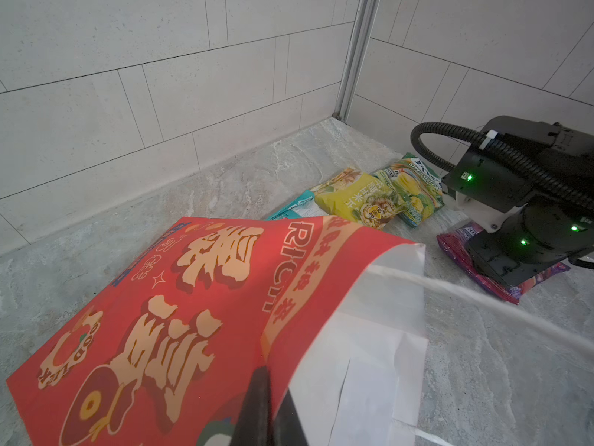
<question>From this vantage point, how far off is the point at (429, 420)? Reply in plain English.</question>
<answer>The point at (429, 420) sits 29.0 cm from the camera.</answer>
<question>From this vantage point, how far off is the point at (404, 206)? Reply in plain English.</question>
<answer>The point at (404, 206) sits 50.0 cm from the camera.</answer>
<question>From this vantage point, how far off is the point at (415, 27)? Reply in plain English.</question>
<answer>The point at (415, 27) sits 61.2 cm from the camera.</answer>
<question>From this vantage point, how far off is the point at (35, 312)? Reply in plain English.</question>
<answer>The point at (35, 312) sits 28.5 cm from the camera.</answer>
<question>From this vantage point, how far off is the point at (175, 338)? Reply in plain English.</question>
<answer>The point at (175, 338) sits 13.0 cm from the camera.</answer>
<question>From this vantage point, how far off is the point at (114, 260)? Reply in plain English.</question>
<answer>The point at (114, 260) sits 34.9 cm from the camera.</answer>
<question>How much distance separates the camera from the point at (113, 348)? Reply in plain English.</question>
<answer>The point at (113, 348) appears at a camera distance of 13.4 cm.</answer>
